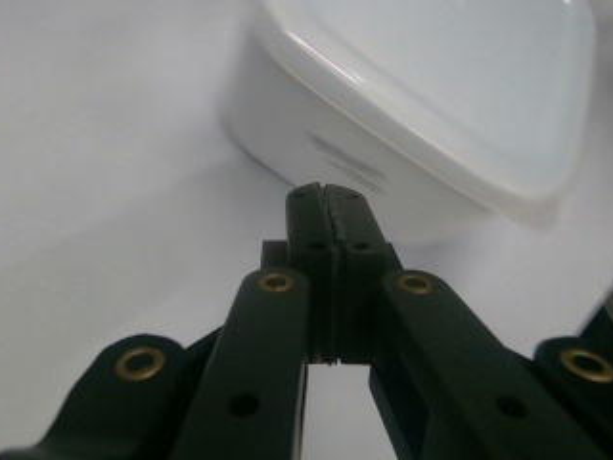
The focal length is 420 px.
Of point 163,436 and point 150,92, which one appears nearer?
point 163,436

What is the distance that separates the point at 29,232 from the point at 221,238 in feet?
0.192

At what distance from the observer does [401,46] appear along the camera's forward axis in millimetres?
103

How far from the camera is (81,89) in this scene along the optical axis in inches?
5.63

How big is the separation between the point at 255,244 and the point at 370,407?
0.070m

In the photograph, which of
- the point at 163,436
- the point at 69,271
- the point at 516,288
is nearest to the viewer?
the point at 163,436

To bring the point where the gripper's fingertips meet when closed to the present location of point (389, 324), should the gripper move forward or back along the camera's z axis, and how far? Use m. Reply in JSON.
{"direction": "back", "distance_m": 0.037}

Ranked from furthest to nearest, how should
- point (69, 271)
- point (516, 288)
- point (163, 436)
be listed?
point (516, 288) > point (69, 271) > point (163, 436)

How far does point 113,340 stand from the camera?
121mm

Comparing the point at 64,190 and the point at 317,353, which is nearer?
the point at 317,353

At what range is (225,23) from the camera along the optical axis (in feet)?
0.584

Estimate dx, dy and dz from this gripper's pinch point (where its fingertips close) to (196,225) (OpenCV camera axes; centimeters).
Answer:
(-3.9, 0.3, 3.5)

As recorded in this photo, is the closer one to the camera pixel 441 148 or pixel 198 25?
pixel 441 148

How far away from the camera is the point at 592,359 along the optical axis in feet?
0.201

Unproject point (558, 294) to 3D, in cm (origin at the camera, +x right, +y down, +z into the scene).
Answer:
(12.2, 3.1, 20.4)

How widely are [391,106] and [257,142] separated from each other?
0.067 m

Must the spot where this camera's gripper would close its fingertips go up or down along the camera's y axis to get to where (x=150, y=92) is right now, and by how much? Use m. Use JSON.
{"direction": "up", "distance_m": 0.047}

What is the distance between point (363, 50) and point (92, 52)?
10.8 cm

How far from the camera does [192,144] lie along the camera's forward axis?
0.501ft

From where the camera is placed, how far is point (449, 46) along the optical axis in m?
0.114

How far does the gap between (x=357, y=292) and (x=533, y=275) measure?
15.5 cm

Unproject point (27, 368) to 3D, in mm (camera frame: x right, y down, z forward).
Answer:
(-77, 38, 111)

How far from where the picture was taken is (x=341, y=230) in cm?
8.9

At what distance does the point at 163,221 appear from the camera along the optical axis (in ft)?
0.457

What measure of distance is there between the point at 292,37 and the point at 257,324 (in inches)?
2.48

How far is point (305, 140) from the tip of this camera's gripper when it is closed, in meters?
0.026

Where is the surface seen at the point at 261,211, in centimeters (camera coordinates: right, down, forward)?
(-1.7, -0.7, 15.5)
